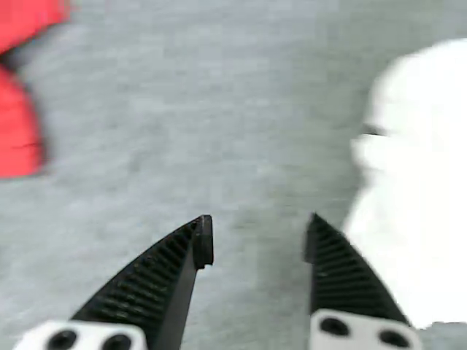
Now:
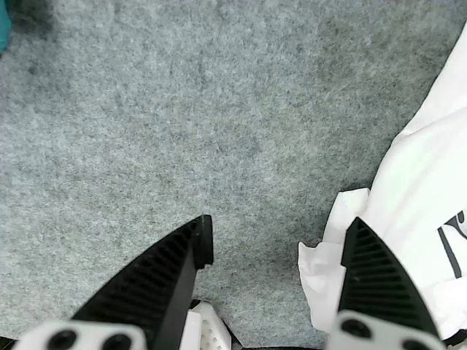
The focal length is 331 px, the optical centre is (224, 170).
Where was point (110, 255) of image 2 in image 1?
out of view
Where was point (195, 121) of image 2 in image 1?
hidden
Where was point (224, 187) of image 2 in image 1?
hidden
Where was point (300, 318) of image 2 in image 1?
out of view
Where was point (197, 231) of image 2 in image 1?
on the gripper
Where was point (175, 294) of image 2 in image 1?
on the gripper
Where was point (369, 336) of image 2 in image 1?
on the gripper
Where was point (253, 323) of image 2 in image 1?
out of view
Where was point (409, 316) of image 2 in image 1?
on the gripper
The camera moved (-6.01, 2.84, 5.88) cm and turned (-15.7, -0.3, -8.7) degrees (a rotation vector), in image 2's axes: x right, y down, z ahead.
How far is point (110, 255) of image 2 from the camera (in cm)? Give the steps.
In image 1: out of view, so can't triangulate
Depth by eye ~ 24.7 cm
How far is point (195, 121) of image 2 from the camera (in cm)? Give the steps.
In image 1: hidden, so can't triangulate
Depth by eye ~ 19.7 cm
